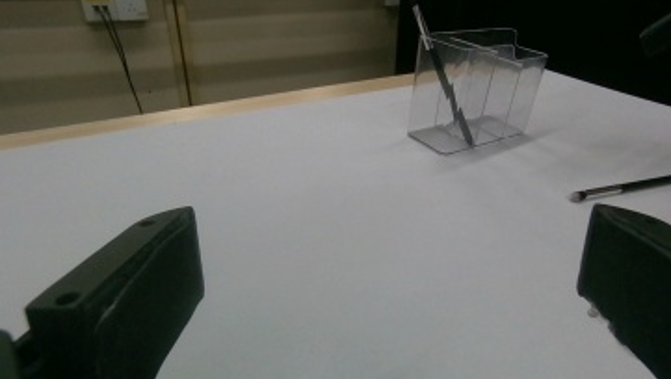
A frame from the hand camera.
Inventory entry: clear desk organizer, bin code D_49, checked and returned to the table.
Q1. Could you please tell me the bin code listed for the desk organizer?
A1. D_49

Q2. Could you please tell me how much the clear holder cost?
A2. I'm sorry, but the photo doesn't show what the holder cost.

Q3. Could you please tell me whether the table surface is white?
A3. Yes, it is.

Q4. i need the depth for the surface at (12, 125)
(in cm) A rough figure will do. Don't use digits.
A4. One hundred twenty-three centimetres.

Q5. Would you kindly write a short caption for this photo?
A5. Robot gripper facing a clear holder and brushes

